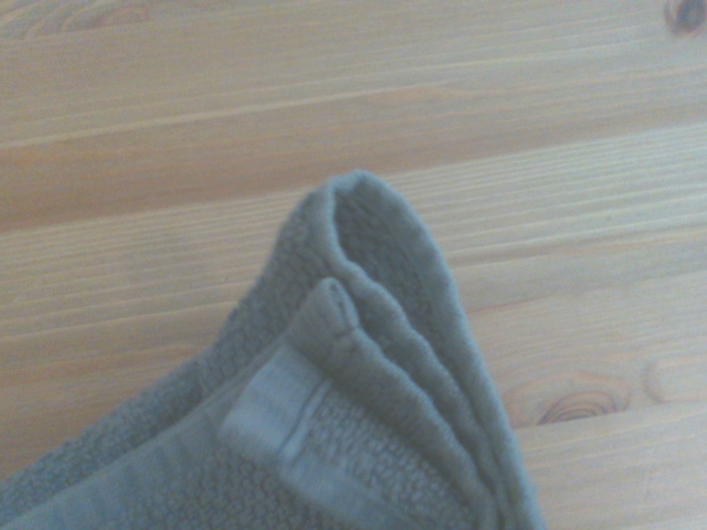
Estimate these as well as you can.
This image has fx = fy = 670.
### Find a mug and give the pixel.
Not in this picture

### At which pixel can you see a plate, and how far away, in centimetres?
No plate visible

